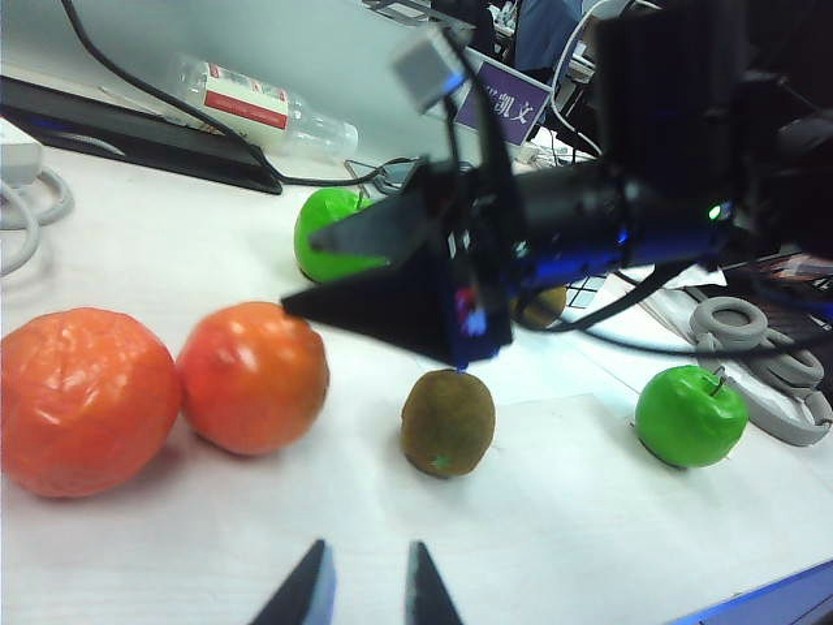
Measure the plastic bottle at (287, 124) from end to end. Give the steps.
Real size ~ 20.2 cm
Endpoints: (173, 82), (355, 149)
Size in the image = sqrt((355 - 173)**2 + (149 - 82)**2) = 194 px
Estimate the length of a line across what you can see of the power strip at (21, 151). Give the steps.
Real size ~ 3.5 cm
Endpoints: (21, 130), (21, 185)
Size in the image = 185 - 130 = 55 px
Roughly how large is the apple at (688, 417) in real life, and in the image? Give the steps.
Real size ~ 8.6 cm
Endpoints: (653, 453), (726, 380)
Size in the image = sqrt((726 - 653)**2 + (453 - 380)**2) = 103 px
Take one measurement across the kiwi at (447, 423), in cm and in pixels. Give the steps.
Real size ~ 5.5 cm
Endpoints: (402, 423), (493, 423)
Size in the image = 493 - 402 = 91 px
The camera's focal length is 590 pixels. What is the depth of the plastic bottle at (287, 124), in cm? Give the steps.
Distance from the camera = focal length * real size / size in the image = 590 * 20.2 / 194 = 61.4 cm
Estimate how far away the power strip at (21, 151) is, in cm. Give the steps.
Distance from the camera = focal length * real size / size in the image = 590 * 3.5 / 55 = 37.5 cm
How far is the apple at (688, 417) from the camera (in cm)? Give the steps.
Distance from the camera = focal length * real size / size in the image = 590 * 8.6 / 103 = 49.3 cm
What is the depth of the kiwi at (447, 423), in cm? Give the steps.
Distance from the camera = focal length * real size / size in the image = 590 * 5.5 / 91 = 35.7 cm
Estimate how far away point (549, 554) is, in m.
0.354
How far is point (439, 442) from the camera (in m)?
0.339
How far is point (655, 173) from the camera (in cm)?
25.9
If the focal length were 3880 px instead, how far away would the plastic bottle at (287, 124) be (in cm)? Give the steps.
Distance from the camera = focal length * real size / size in the image = 3880 * 20.2 / 194 = 404.0 cm
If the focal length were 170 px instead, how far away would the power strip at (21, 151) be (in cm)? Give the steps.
Distance from the camera = focal length * real size / size in the image = 170 * 3.5 / 55 = 10.8 cm
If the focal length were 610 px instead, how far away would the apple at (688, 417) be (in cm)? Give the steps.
Distance from the camera = focal length * real size / size in the image = 610 * 8.6 / 103 = 50.9 cm
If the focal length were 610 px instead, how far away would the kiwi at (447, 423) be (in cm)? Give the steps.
Distance from the camera = focal length * real size / size in the image = 610 * 5.5 / 91 = 36.9 cm
